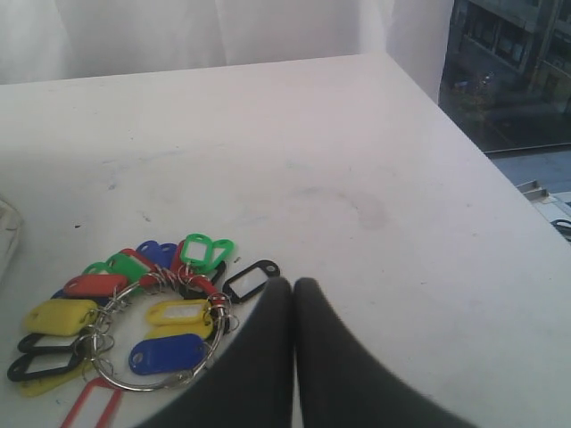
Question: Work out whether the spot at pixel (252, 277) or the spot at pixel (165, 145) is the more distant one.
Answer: the spot at pixel (165, 145)

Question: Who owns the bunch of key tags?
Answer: I can't tell from the photo who owns the key tags.

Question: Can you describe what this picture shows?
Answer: A bunch of key tags in red, yellow, blue, green and black, with a large metal ring, lies on a white surface, with a dark gripper shape at the bottom of the view.

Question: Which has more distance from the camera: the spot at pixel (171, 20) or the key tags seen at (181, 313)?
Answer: The spot at pixel (171, 20) is more distant.

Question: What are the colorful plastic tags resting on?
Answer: The colorful plastic tags are resting on a white surface.

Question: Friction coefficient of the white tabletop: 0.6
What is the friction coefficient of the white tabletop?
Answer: The friction coefficient of the white tabletop is 0.6.

